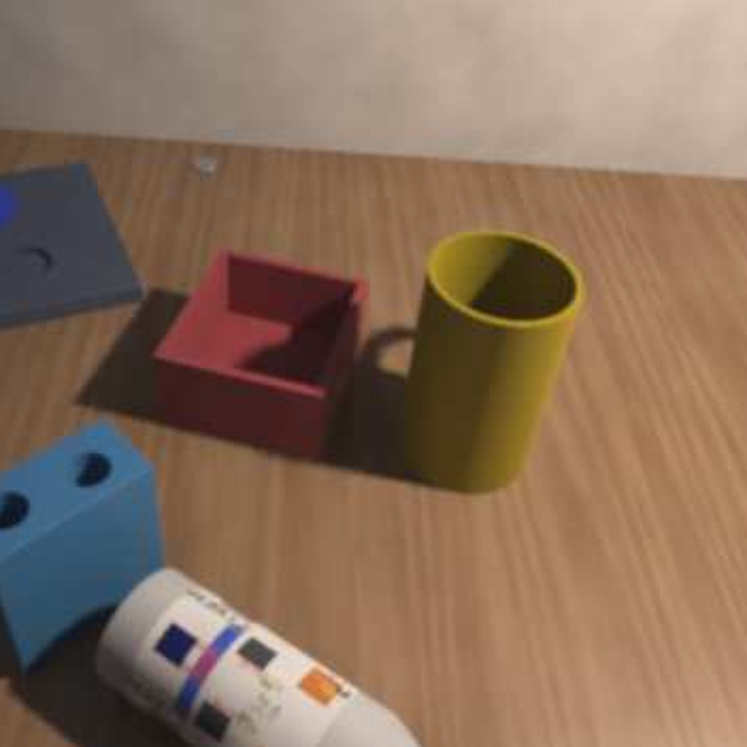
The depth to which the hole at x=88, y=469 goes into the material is 16mm.
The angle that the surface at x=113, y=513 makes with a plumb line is 0°.
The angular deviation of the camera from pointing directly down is 47°.
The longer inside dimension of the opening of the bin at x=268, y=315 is 84mm.
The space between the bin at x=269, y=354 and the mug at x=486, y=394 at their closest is 34mm.
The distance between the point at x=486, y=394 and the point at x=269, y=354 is 145mm.
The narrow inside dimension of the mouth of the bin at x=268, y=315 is 74mm.
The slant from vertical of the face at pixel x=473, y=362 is 0°.
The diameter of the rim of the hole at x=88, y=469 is 16mm.
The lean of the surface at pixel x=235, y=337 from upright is 90°.
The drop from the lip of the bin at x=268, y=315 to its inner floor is 41mm.
